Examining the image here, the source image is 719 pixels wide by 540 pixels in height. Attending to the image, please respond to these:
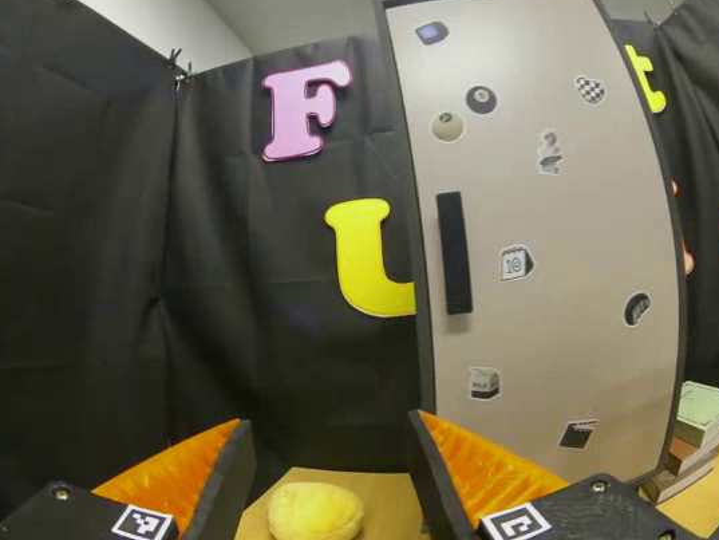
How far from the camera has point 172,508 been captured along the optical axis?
9.0 cm

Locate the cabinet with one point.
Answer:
[546, 248]

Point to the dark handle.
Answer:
(454, 252)

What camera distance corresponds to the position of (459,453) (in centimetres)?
12.5

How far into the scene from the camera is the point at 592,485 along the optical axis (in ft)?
0.289

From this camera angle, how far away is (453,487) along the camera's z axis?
10.6 centimetres

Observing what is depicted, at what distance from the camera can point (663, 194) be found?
13.69 inches

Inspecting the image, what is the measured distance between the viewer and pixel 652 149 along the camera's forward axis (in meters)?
0.345
